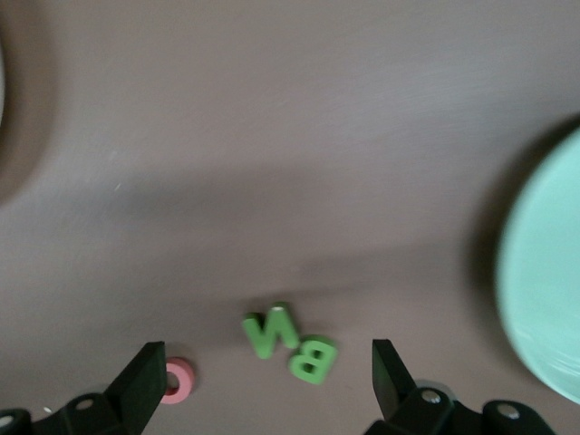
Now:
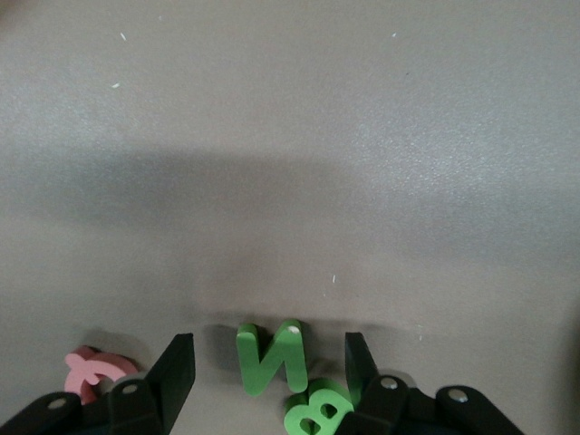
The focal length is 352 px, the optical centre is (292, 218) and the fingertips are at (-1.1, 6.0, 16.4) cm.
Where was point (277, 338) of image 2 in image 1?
[270, 317]
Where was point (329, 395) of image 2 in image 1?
[316, 345]
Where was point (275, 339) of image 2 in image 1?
[269, 317]
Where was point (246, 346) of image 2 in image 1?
[249, 327]
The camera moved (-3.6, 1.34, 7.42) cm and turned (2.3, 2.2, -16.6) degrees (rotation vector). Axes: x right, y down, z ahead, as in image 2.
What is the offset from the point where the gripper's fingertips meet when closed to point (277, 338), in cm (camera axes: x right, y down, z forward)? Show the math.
Match in image 1: (270, 317)
Lens distortion: small
Without the rotation = (270, 317) rotated by (-2.3, -2.2, 16.6) degrees = (226, 320)
Disparity in x = 226 - 277 = -51 px
Pixels from centre = 226 - 292 = -66 px
Depth = (focal length * move right - pixels from centre * move ahead) / disparity = (352 * (-3.6) - (-66) * 7.42) / (-51) = (-1267.2 - (-489.72)) / (-51) = -777.48 / (-51) = 15.2 cm
Right of the camera = (x - centre x) * depth / focal length = (277 - 292) * 15.2 / 352 = -0.6 cm
Down from the camera = (y - centre y) * depth / focal length = (338 - 218) * 15.2 / 352 = 5.2 cm
Offset = (right, down, depth) - fingertips = (-0.6, 5.2, 15.2) - (-1.1, 6.0, 16.4) = (0.5, -0.8, -1.2) cm
If I closed now, would that point be between the fingertips? yes
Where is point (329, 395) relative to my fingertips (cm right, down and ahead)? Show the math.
Match in image 1: (316, 345)
Lens distortion: small
Without the rotation = (316, 345) rotated by (-2.3, -2.2, 16.6) degrees = (263, 361)
Disparity in x = 263 - 329 = -66 px
Pixels from centre = 263 - 292 = -29 px
Depth = (focal length * move right - pixels from centre * move ahead) / disparity = (352 * (-3.6) - (-29) * 7.42) / (-66) = (-1267.2 - (-215.18)) / (-66) = -1052.02 / (-66) = 15.9 cm
Right of the camera = (x - centre x) * depth / focal length = (329 - 292) * 15.9 / 352 = 1.7 cm
Down from the camera = (y - centre y) * depth / focal length = (395 - 218) * 15.9 / 352 = 8.0 cm
Offset = (right, down, depth) - fingertips = (1.7, 8.0, 15.9) - (-1.1, 6.0, 16.4) = (2.8, 2.0, -0.5) cm
If I closed now, would that point be between the fingertips? no
